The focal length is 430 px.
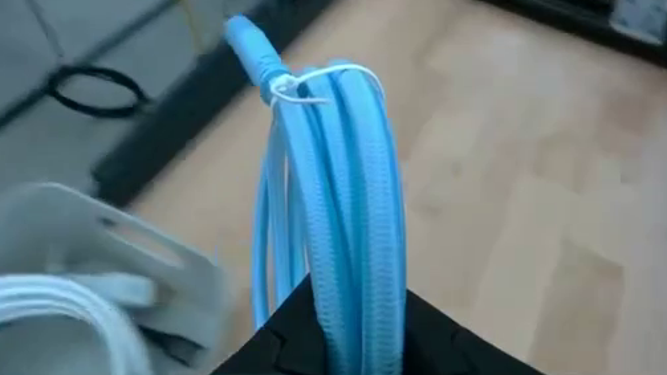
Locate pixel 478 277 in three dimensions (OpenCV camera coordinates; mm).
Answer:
(103, 65, 311)

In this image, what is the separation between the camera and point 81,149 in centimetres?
132.2

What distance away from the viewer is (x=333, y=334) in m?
0.073

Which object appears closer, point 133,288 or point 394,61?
point 133,288

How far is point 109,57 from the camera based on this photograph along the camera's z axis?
5.304 ft

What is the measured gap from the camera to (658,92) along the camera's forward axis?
0.456 meters

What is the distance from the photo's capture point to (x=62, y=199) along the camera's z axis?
0.226 meters

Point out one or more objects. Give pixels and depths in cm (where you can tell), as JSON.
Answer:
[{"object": "white tie", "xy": [305, 88]}, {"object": "white bin", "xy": [77, 256], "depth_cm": 24.9}, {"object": "plug", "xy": [249, 43], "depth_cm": 11.9}, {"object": "coil", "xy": [340, 317], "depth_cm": 7.4}]

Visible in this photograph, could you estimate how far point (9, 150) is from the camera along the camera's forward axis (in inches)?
50.96

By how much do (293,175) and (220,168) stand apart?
10.52 inches

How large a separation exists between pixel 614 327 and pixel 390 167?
30.3 centimetres

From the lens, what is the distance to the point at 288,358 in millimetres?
62

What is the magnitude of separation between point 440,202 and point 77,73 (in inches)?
64.30

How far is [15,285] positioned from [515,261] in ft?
1.043

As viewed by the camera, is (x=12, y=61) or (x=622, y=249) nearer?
(x=622, y=249)

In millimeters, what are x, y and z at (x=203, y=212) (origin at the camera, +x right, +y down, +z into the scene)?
(-97, 19, 313)

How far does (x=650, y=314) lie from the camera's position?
12.22 inches

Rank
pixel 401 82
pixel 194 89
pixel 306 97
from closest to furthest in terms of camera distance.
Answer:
1. pixel 306 97
2. pixel 194 89
3. pixel 401 82
